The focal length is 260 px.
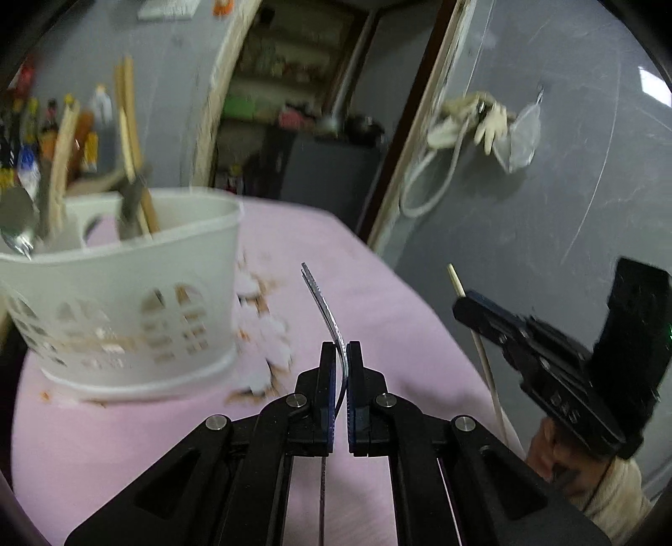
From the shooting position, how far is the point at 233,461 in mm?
66

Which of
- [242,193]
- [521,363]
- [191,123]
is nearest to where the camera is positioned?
[521,363]

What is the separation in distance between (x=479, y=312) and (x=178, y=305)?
0.586ft

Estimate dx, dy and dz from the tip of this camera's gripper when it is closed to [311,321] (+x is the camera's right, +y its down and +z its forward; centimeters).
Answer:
(-2.8, 0.5, 14.2)

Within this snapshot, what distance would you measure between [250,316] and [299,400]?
0.583 feet

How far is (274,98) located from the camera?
5.073 feet

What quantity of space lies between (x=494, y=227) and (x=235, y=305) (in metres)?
0.79

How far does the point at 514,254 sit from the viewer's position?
25.50 inches

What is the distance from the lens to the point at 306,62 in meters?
1.42

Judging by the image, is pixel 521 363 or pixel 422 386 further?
pixel 422 386

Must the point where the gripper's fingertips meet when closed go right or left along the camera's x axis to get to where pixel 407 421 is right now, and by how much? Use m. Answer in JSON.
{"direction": "right", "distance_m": 0.023}

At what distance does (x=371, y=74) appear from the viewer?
1.28 m

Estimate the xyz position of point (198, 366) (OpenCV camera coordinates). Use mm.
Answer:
(-96, 57, 153)

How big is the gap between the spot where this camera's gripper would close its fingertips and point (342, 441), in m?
0.09

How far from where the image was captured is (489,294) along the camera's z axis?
735 millimetres

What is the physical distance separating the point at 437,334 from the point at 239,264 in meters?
0.27

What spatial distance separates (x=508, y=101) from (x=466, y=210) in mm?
453

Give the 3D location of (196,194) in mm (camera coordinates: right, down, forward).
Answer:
(-89, -56, 138)

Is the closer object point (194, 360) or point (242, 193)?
point (194, 360)

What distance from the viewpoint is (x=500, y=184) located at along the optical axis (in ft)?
2.19

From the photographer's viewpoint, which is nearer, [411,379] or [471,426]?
[471,426]

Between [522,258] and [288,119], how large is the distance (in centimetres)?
161.4

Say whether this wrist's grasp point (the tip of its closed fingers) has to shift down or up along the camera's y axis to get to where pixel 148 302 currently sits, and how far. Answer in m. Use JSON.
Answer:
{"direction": "up", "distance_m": 0.025}

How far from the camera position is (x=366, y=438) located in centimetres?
7.1

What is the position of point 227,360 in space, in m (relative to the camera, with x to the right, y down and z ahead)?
(-0.083, 0.057, 0.175)

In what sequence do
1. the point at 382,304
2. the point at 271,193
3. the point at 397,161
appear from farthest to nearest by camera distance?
1. the point at 271,193
2. the point at 397,161
3. the point at 382,304

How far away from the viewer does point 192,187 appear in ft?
2.09
